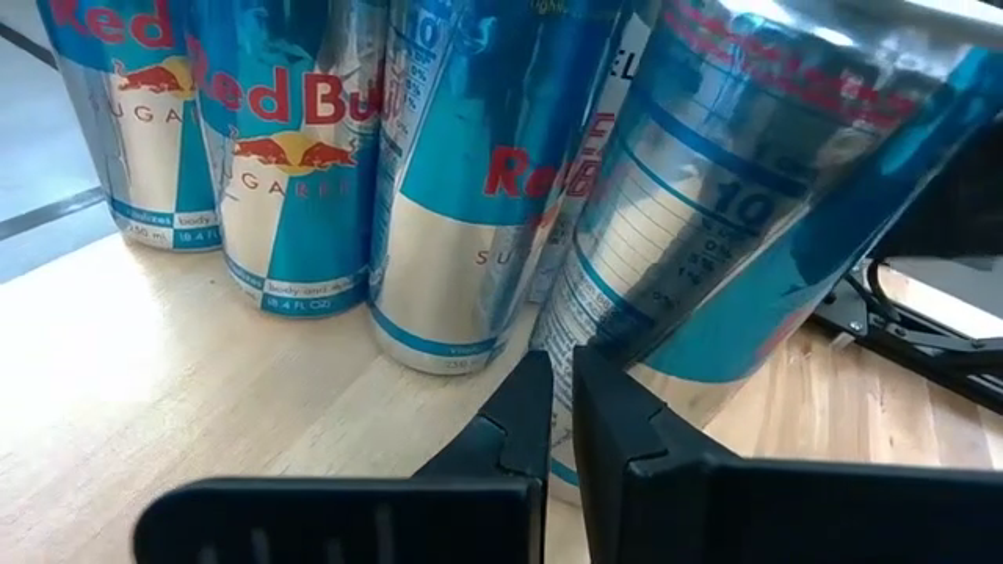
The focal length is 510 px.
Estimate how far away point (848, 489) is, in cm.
3.5
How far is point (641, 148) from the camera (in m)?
0.087
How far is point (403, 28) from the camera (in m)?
0.099
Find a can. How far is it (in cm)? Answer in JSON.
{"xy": [803, 104], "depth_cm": 6.9}
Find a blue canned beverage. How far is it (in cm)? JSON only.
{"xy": [116, 38], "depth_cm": 12.5}
